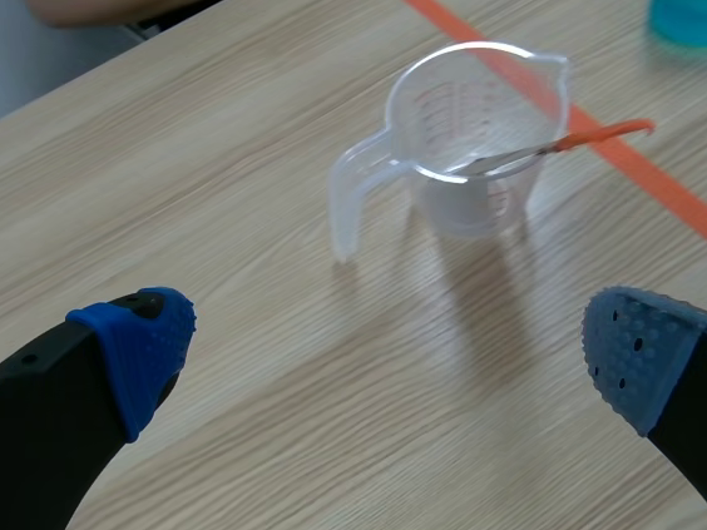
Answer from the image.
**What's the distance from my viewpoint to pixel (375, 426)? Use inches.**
~10.7 inches.

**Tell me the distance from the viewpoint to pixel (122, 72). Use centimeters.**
~47.9 centimeters.

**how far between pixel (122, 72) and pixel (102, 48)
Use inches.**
~17.8 inches.

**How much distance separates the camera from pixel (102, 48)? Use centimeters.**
~84.2 centimeters.

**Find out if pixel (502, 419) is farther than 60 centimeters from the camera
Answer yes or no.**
No.

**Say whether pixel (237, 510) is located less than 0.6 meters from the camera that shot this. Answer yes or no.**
Yes.

